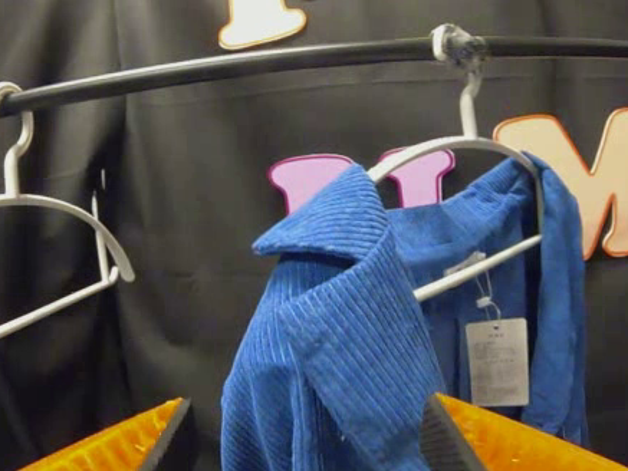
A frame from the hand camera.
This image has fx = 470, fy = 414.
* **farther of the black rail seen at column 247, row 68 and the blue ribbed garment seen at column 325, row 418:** the black rail
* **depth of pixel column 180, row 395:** 84 cm
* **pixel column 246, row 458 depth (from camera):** 20 cm
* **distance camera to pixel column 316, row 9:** 73 cm
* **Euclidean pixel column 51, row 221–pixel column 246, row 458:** 70 cm
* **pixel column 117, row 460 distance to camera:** 10 cm
